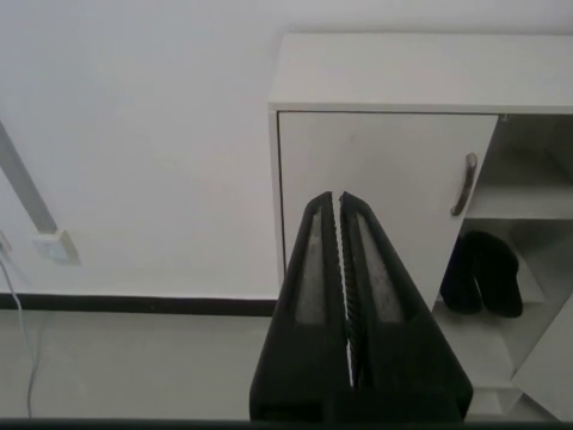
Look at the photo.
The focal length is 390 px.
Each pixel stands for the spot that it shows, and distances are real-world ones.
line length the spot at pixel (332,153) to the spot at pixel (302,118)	0.050 metres
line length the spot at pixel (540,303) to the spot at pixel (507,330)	0.135 metres
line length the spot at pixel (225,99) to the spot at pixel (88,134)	0.260 metres
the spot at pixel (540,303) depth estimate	0.662 metres
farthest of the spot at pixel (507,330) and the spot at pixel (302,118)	the spot at pixel (507,330)
